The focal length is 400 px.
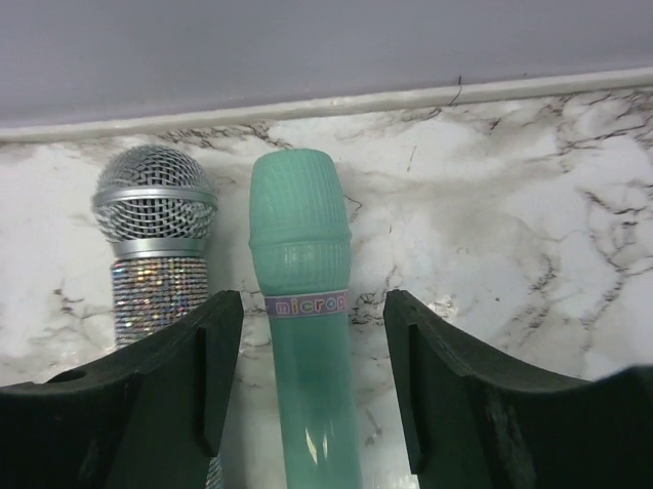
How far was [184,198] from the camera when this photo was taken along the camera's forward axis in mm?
163

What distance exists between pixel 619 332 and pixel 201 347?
203mm

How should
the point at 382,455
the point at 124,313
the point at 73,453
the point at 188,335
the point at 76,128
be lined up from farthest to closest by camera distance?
the point at 76,128
the point at 382,455
the point at 124,313
the point at 188,335
the point at 73,453

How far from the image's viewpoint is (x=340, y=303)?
0.556ft

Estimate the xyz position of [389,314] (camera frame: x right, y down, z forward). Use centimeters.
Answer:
(2.2, 2.5, 14.2)

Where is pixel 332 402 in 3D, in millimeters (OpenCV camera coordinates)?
(3, 65, 165)

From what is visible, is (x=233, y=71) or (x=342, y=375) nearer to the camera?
(x=342, y=375)

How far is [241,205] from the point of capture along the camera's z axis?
20.6cm

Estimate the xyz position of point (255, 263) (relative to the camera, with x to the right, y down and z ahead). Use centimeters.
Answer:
(-2.9, 0.8, 16.5)

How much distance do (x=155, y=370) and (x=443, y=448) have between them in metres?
0.06

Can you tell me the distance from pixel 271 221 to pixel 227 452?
115 mm

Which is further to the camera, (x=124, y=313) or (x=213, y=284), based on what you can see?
(x=213, y=284)

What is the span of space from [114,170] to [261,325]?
9.5 centimetres

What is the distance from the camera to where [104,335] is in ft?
0.65

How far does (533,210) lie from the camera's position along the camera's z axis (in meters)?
0.20

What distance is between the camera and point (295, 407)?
0.16 m

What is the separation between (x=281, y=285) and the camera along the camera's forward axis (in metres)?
0.16

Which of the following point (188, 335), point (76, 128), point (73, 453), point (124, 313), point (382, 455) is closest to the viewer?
point (73, 453)

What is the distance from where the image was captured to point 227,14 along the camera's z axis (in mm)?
155

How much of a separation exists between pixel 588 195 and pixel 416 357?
166mm

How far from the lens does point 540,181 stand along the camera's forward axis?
8.15 inches

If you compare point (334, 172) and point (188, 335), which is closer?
point (188, 335)

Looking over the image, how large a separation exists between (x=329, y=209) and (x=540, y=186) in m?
0.12
